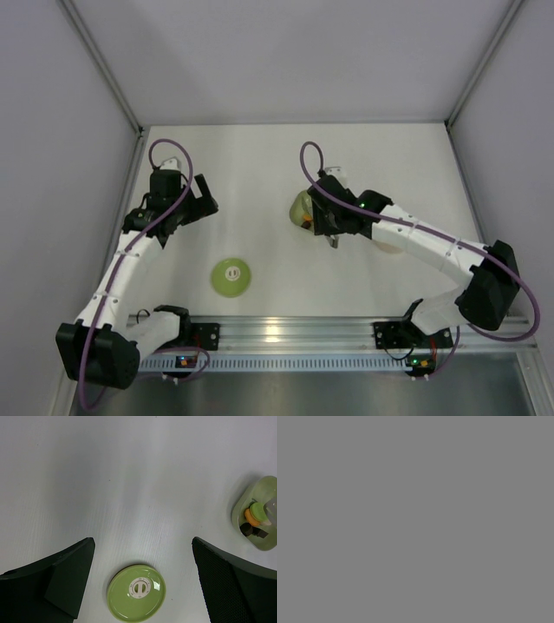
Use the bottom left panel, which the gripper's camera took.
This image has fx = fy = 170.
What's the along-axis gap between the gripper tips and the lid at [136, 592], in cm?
1.9
